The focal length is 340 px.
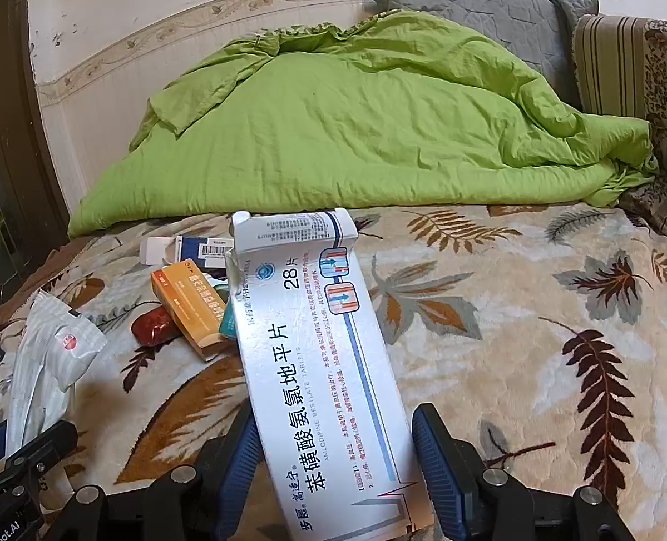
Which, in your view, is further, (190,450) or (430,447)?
(190,450)

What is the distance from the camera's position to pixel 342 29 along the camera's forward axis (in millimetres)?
758

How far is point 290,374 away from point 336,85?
69.1cm

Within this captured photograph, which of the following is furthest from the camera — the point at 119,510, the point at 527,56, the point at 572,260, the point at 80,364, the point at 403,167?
the point at 527,56

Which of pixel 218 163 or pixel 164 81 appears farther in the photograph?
pixel 164 81

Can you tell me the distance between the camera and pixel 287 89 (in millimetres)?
630

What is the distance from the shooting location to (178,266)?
0.309 metres

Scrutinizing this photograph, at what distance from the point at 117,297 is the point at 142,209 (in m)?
0.270

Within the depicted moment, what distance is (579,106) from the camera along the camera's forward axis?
26.46 inches

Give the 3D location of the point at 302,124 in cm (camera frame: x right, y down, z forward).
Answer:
(-5.7, -27.8, 60.5)

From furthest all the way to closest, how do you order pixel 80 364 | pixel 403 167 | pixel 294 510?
pixel 403 167 → pixel 80 364 → pixel 294 510

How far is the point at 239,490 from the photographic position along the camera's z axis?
79mm

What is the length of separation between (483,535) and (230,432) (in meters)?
0.079

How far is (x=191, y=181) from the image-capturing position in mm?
585

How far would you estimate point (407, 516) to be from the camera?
0.096m

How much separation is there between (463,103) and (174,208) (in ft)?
1.981

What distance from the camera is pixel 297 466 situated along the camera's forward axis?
0.097m

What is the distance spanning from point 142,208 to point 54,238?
0.671m

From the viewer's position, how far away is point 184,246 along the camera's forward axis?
353mm

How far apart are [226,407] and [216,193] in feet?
1.474

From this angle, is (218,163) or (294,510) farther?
(218,163)

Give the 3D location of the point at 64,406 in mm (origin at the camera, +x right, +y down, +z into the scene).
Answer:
(-154, 70, 138)

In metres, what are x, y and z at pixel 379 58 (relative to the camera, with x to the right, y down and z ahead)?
(0.106, -0.514, 0.698)
